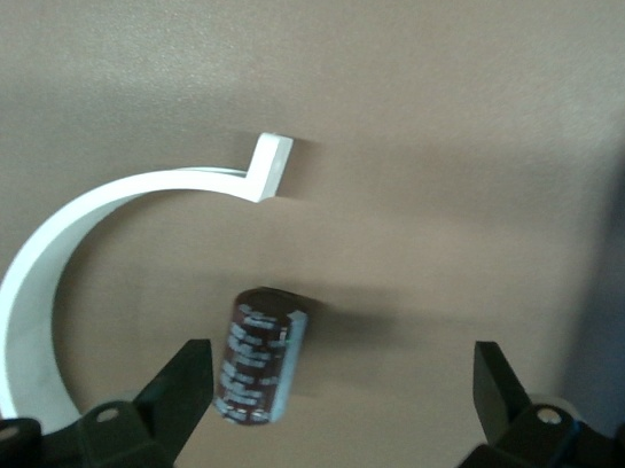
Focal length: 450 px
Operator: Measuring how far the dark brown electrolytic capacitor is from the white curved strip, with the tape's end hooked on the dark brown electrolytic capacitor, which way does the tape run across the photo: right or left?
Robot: Left.
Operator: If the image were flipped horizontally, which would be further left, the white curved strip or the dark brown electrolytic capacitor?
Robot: The dark brown electrolytic capacitor.
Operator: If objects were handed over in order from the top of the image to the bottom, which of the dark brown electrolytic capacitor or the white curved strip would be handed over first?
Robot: The white curved strip.
